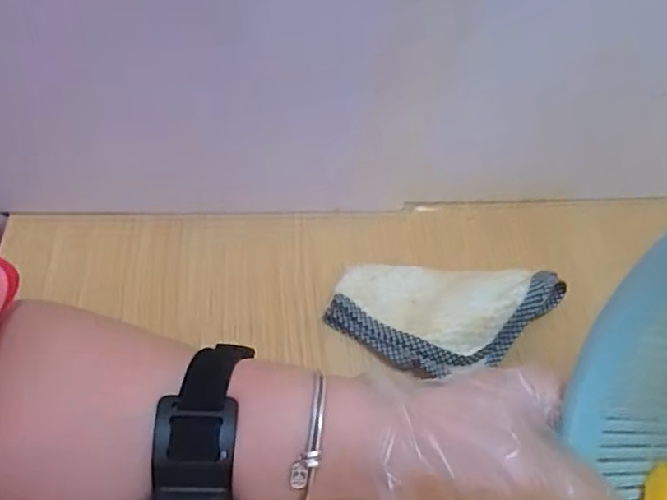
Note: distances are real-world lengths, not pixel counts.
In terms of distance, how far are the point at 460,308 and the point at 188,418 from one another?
174 millimetres

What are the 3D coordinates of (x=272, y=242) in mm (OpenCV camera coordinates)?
(-41, -5, 410)

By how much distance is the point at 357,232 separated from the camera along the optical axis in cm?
43.2

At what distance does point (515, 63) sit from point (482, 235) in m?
0.12

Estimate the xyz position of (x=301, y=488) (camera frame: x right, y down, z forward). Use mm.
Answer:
(-15, 109, 274)

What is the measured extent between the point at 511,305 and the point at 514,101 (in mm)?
162

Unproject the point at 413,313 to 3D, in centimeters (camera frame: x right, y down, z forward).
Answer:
(4.9, 3.9, 37.1)

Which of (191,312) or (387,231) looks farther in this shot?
(387,231)

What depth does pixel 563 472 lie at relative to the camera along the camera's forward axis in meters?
0.25

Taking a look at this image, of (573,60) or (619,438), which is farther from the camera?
(573,60)

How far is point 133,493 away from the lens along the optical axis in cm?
27.3

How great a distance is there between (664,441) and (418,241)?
0.20 m

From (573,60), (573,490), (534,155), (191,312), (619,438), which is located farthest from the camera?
(534,155)

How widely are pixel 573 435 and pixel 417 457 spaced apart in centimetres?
7.9

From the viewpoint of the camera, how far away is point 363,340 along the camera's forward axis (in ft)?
1.22

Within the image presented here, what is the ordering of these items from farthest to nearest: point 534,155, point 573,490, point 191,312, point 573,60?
point 534,155, point 573,60, point 191,312, point 573,490

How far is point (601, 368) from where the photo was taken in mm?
279

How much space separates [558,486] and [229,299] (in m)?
0.22

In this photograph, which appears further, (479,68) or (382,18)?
(479,68)

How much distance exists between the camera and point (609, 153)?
47.7 cm

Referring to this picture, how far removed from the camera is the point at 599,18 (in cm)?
40.4

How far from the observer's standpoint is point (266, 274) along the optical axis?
39.6 centimetres

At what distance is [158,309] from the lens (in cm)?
37.4
